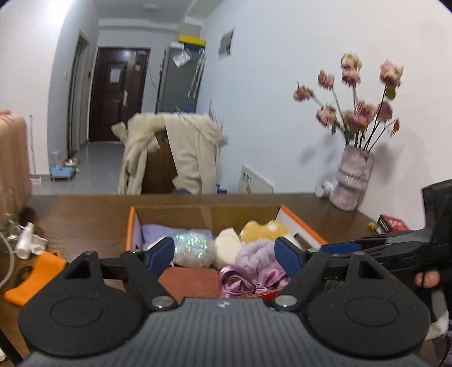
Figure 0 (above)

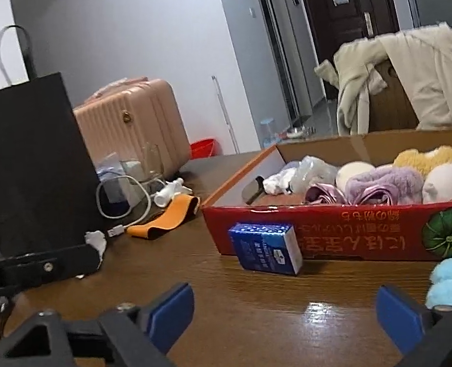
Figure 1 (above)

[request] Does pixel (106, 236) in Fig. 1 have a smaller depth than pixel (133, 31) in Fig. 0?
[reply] Yes
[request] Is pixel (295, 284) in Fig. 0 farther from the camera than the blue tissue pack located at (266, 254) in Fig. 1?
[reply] No
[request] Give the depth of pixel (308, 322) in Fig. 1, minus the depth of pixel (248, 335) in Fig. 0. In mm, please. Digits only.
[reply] 260
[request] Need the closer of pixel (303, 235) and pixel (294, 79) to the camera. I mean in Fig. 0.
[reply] pixel (303, 235)
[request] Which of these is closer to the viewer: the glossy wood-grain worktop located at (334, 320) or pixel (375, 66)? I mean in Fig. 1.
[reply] glossy wood-grain worktop located at (334, 320)
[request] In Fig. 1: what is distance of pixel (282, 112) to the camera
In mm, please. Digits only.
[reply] 3652
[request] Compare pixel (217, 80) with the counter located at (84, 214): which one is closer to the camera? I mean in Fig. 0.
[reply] counter located at (84, 214)
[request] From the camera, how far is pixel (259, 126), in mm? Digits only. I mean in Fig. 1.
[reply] 3142
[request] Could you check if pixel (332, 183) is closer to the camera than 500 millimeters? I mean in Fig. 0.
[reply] No
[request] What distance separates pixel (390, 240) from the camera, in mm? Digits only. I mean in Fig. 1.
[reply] 328
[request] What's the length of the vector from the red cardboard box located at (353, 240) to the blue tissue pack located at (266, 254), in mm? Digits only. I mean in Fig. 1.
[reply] 95
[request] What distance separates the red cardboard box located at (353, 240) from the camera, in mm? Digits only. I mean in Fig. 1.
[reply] 351
